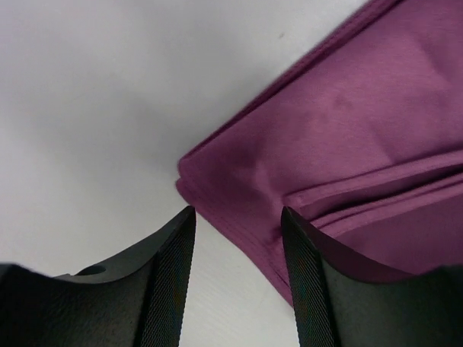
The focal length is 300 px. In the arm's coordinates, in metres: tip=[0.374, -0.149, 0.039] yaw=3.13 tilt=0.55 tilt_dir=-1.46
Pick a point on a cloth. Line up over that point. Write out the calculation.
Cloth: at (366, 139)
Where the gripper would land: (240, 198)
Error right in the picture ≈ 0.066 m
Error up in the picture ≈ 0.035 m
Picture right, in the arm's axes = (cos(yaw), sin(yaw)) = (cos(3.13), sin(3.13)) = (-1.000, 0.012)
Picture up, in the arm's axes = (-sin(yaw), cos(yaw)) = (-0.012, -1.000)
Move = error right × picture right + error up × picture up = 0.066 × (-1.000, 0.012) + 0.035 × (-0.012, -1.000) = (-0.066, -0.034) m
New position = tip + move = (0.374, -0.149) + (-0.066, -0.034) = (0.308, -0.183) m
Distance to move = √((-0.066)² + (-0.034)²) = 0.074 m
Lined up already (within 0.02 m)? 0.074 ≥ 0.02, so no
